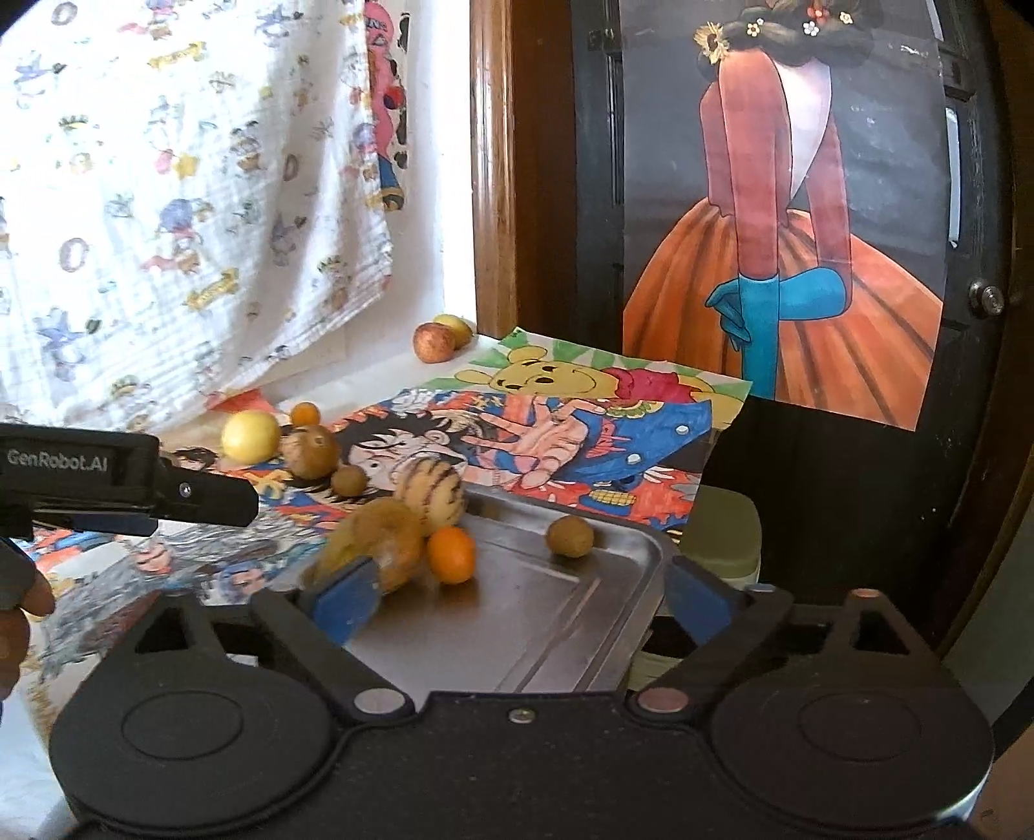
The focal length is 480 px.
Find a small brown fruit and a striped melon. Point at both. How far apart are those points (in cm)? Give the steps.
Small brown fruit: at (570, 535), depth ≈ 28.1 cm
Striped melon: at (432, 495), depth ≈ 29.8 cm
Gap in the image plane ≈ 8.8 cm
Depth gap = 29.8 − 28.1 = 1.7 cm
Straight-line distance = √(gap in the image plane² + depth gap²) = √(8.8² + 1.7²) = 9.0 cm
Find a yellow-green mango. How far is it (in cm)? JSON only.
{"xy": [382, 540], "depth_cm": 25.6}
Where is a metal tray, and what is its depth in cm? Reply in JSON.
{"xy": [621, 550], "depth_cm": 28.7}
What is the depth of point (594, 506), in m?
0.346
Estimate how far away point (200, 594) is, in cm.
24.0
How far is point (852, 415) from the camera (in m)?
0.704
